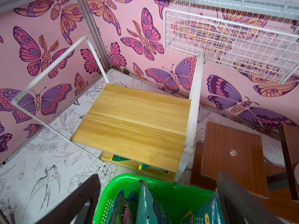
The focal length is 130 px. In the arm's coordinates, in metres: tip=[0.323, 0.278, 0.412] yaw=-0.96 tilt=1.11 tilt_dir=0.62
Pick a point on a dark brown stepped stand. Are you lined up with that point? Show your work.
Dark brown stepped stand: pixel (233, 153)
Spot straight below the gripper: (163, 205)
Offset right in the picture: about 0.191 m
Offset up in the picture: about 0.102 m
Picture right, in the arm's axes = (cos(yaw), sin(yaw)) = (cos(-0.96), sin(-0.96)) = (0.574, -0.819)
Picture up, in the arm's axes = (-sin(yaw), cos(yaw)) = (0.819, 0.574)
Move = offset right * picture right + offset up * picture up = 0.191 * (0.574, -0.819) + 0.102 * (0.819, 0.574) = (0.193, -0.098) m
Goal = tip + move = (0.323, 0.278) + (0.193, -0.098) = (0.516, 0.180) m
Length of the move = sqrt(0.193^2 + (-0.098)^2) = 0.216 m
Lined up (within 0.02 m)? 0.216 >= 0.02, so no
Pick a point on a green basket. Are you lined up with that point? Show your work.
Green basket: pixel (119, 180)
Spot straight below the gripper: (163, 205)
Offset right in the picture: about -0.129 m
Offset up in the picture: about 0.053 m
Picture right, in the arm's axes = (cos(yaw), sin(yaw)) = (cos(-0.96), sin(-0.96)) = (0.574, -0.819)
Picture up, in the arm's axes = (-sin(yaw), cos(yaw)) = (0.819, 0.574)
Move = offset right * picture right + offset up * picture up = -0.129 * (0.574, -0.819) + 0.053 * (0.819, 0.574) = (-0.031, 0.136) m
Goal = tip + move = (0.323, 0.278) + (-0.031, 0.136) = (0.292, 0.414) m
Length of the move = sqrt((-0.031)^2 + 0.136^2) = 0.139 m
Lined up (within 0.02 m)? 0.139 >= 0.02, so no
